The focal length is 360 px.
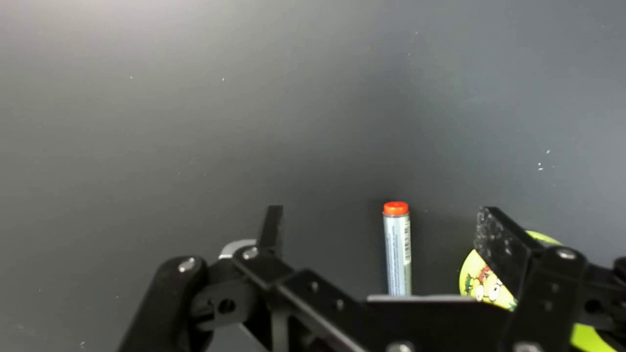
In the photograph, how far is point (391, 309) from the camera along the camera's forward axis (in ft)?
0.300

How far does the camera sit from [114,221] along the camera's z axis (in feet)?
0.986

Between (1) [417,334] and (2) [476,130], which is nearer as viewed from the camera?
(1) [417,334]

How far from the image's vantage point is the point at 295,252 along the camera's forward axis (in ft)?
0.955

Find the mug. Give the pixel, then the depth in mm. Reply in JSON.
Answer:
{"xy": [481, 285], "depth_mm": 249}

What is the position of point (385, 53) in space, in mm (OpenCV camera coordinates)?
(50, -88, 254)

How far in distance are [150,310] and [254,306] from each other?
3.5 cm

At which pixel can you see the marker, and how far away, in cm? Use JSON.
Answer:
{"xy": [398, 252], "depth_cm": 26.5}

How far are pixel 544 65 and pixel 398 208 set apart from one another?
0.139 meters

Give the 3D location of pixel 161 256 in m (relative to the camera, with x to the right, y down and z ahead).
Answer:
(-0.130, 0.066, 0.303)

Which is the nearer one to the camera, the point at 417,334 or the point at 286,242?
the point at 417,334

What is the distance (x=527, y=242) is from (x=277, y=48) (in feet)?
0.672

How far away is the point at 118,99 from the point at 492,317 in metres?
0.289

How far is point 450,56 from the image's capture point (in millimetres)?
250

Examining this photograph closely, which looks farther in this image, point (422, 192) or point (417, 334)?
point (422, 192)

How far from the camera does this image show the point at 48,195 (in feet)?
0.986

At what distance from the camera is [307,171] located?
0.906ft

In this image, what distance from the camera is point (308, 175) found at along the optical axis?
0.277 m

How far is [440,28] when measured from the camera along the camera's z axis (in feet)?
0.809
